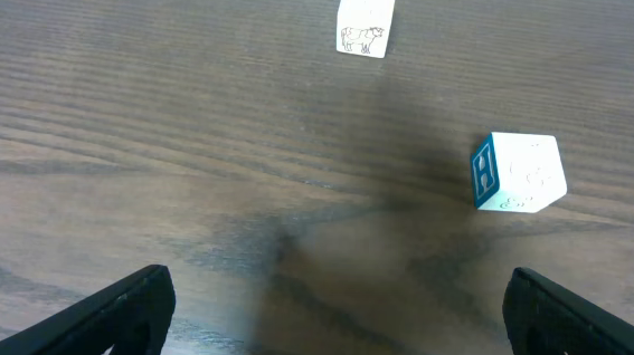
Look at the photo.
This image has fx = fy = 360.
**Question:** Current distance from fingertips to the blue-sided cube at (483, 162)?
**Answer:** 5 inches

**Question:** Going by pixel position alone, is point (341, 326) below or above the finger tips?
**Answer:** below

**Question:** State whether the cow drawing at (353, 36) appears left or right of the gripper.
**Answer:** right

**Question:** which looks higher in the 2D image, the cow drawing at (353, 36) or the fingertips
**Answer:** the cow drawing at (353, 36)

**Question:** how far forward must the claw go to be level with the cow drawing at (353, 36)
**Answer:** 6 inches

